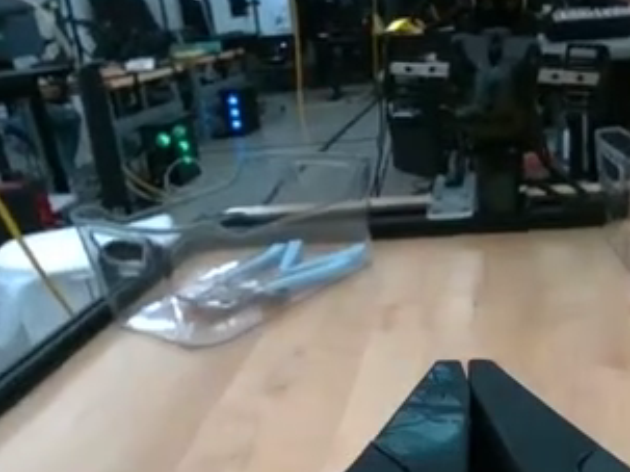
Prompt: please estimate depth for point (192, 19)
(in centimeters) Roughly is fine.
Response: roughly 451 cm

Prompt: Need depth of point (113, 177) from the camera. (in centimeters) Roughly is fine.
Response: roughly 365 cm

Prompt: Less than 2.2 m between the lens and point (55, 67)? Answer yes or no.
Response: no

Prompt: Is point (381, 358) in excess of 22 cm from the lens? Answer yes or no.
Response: yes

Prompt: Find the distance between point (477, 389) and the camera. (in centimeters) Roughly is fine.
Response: roughly 9 cm

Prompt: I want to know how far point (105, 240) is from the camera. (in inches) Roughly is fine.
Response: roughly 26 in

